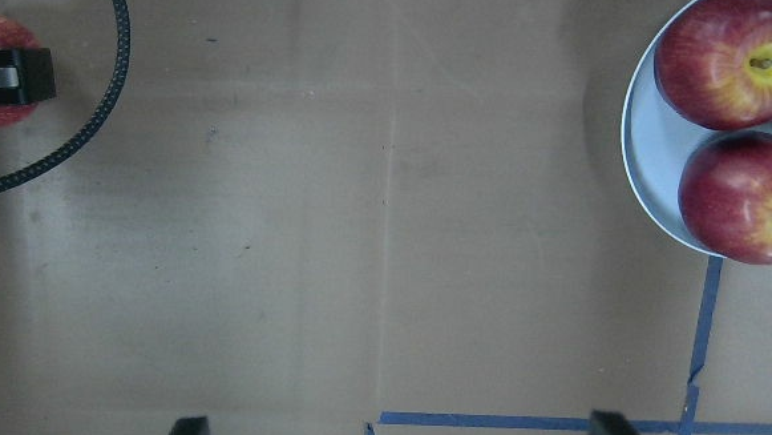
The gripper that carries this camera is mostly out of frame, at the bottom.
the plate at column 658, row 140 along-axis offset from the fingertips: 25.8 cm
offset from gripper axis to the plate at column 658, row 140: right 19.1 cm; up 7.3 cm
